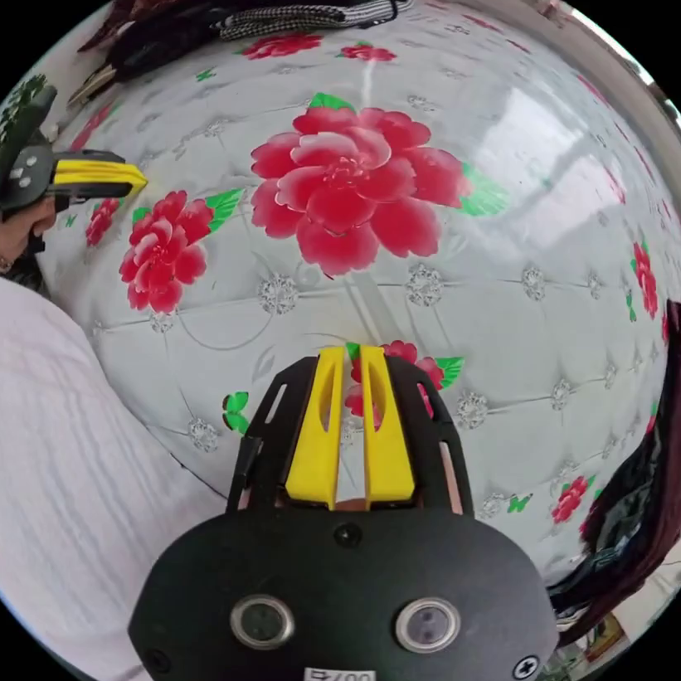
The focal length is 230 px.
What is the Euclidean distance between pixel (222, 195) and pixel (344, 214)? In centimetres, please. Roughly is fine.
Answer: 12 centimetres
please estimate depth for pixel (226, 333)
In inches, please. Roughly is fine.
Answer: 7 inches
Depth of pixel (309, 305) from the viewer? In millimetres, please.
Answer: 186 millimetres
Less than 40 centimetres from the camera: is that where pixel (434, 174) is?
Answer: yes
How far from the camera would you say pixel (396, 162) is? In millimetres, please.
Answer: 184 millimetres
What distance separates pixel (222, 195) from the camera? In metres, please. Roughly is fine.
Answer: 0.19 metres
